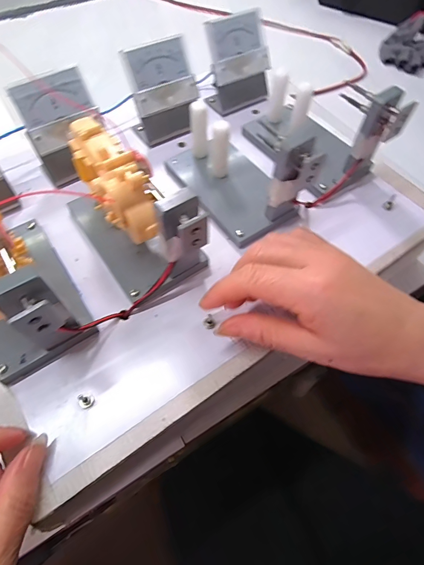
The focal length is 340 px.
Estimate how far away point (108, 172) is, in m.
0.219
